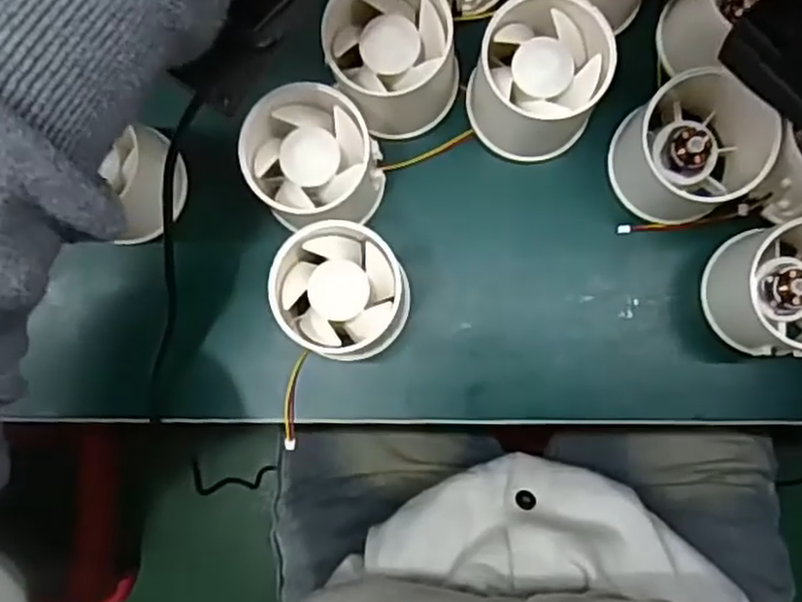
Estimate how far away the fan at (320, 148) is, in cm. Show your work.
Edge pixels: (238, 156), (380, 156)
Actual size ≈ 6.0 cm
Size in pixels = 380 − 238 = 142 px
Focal length ≈ 740 px
Distance = focal length × actual size ÷ size in pixels = 740 × 6.0 ÷ 142 = 31.3 cm
